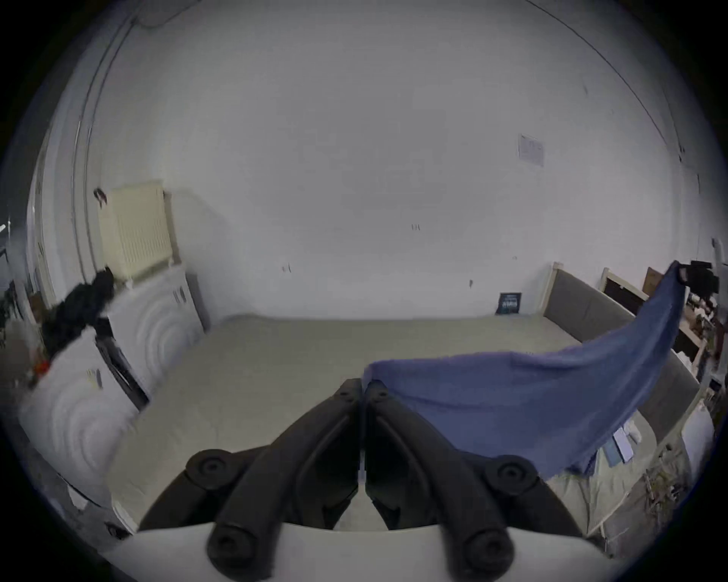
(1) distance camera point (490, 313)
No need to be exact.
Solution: 117 cm
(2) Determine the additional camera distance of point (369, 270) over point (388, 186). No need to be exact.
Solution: 16 cm
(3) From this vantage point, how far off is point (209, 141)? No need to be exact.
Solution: 75 cm
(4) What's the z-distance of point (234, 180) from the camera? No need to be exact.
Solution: 85 cm
